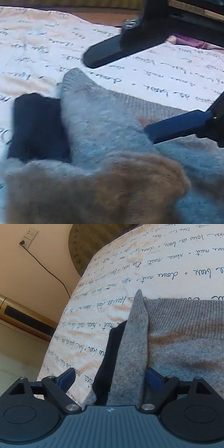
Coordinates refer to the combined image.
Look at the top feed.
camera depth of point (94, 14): 123.6 centimeters
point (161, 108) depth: 36.7 centimeters
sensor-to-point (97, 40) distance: 61.2 centimeters
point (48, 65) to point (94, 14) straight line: 87.6 centimeters
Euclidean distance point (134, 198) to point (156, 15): 9.1 centimeters
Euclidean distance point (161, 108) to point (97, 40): 29.5 centimeters
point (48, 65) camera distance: 43.0 centimeters
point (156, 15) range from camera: 14.9 centimeters
